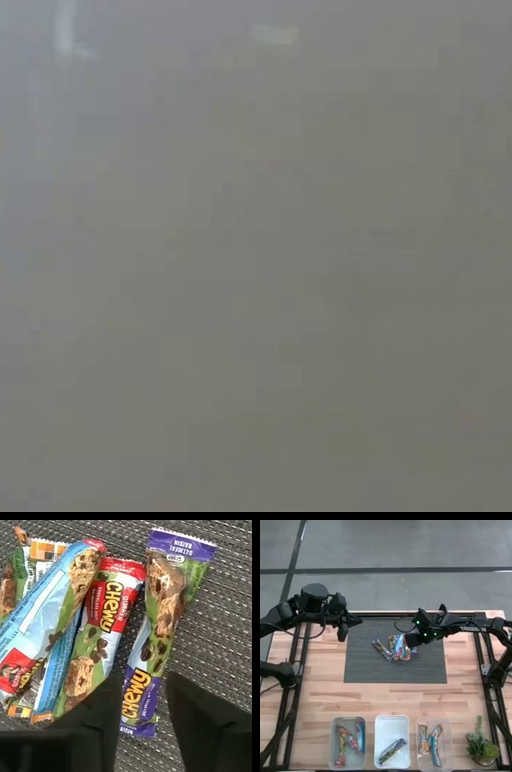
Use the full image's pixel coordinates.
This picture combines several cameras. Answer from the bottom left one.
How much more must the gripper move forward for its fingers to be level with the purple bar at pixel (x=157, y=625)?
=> Around 0.030m
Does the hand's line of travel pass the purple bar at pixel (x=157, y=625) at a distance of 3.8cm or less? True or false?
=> True
